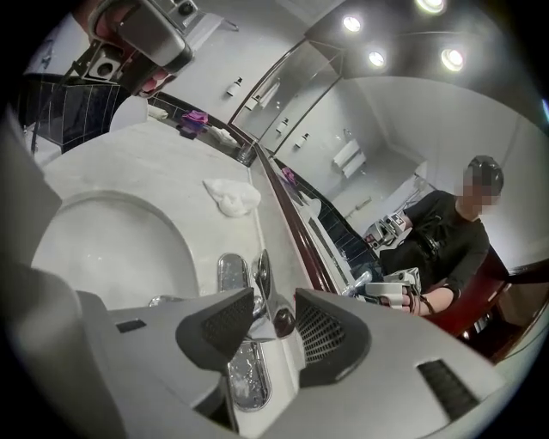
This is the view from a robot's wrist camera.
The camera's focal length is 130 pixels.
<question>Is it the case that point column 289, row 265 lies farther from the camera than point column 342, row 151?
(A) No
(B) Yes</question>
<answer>(A)</answer>
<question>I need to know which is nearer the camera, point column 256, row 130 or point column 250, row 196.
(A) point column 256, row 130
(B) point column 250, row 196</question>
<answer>(B)</answer>
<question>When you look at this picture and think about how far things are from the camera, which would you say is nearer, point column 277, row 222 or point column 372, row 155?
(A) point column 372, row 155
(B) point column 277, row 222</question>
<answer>(B)</answer>
